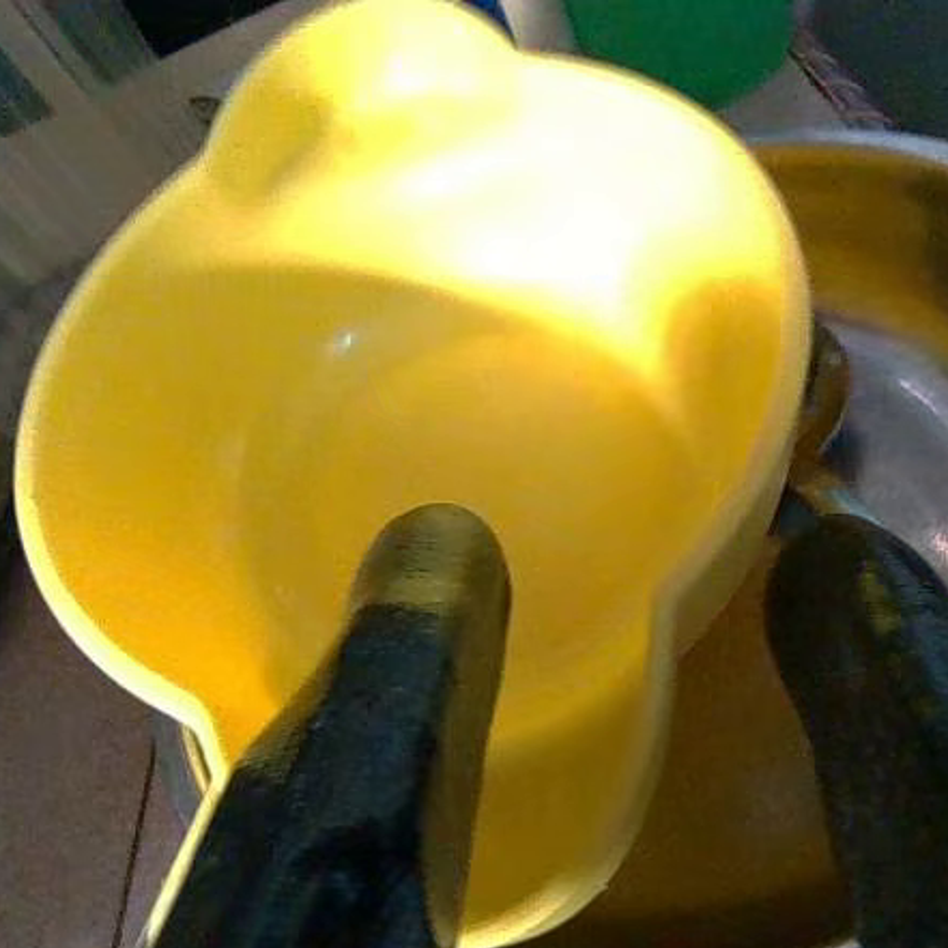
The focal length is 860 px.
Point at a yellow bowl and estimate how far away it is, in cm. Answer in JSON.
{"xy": [452, 267], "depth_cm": 16.7}
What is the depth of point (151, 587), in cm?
13.6
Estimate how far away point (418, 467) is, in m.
0.167
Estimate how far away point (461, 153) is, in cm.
15.7
